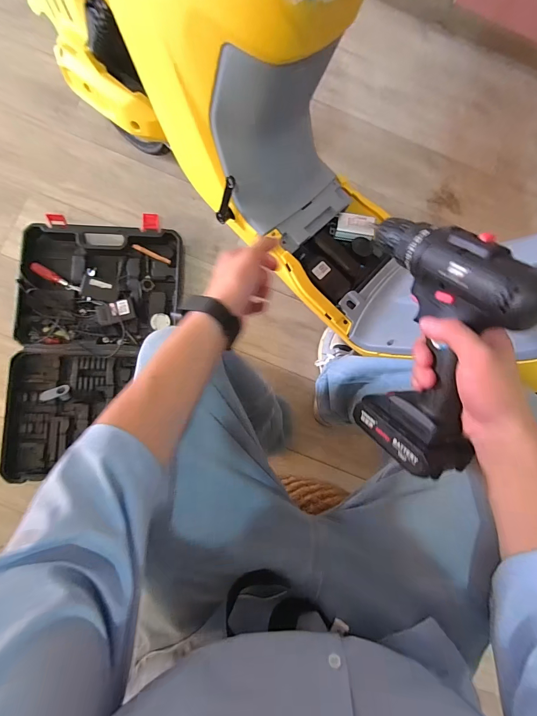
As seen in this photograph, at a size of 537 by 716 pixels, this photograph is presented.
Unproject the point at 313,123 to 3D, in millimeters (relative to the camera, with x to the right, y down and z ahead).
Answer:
(125, -670, 950)

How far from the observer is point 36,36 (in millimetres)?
916

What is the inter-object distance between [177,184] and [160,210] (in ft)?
0.273

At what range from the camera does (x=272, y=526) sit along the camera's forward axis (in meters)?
0.389

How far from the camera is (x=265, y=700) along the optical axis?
0.852 feet

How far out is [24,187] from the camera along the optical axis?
0.894 m

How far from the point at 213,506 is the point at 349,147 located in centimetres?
102.4

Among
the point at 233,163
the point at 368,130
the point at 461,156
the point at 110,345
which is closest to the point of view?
the point at 233,163

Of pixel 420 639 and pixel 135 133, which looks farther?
pixel 135 133

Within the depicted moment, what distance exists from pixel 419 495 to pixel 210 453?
24.8 centimetres

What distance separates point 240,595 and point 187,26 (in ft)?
2.401

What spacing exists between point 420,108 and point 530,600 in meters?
1.304

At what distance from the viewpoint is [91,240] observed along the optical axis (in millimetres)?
868

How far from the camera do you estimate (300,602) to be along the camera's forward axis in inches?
14.75

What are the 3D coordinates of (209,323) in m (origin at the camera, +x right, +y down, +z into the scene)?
(-0.060, -0.033, 0.325)

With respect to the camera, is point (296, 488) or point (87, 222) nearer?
point (296, 488)

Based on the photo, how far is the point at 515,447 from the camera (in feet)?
0.898

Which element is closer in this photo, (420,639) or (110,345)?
(420,639)

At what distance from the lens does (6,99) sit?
0.919 metres

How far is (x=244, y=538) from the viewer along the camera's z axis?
1.219 ft

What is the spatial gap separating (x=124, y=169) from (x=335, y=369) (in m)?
0.793

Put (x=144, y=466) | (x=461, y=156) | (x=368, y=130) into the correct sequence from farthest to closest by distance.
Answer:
1. (x=461, y=156)
2. (x=368, y=130)
3. (x=144, y=466)

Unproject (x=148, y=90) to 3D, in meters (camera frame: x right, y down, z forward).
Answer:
(-0.223, -0.491, 0.603)
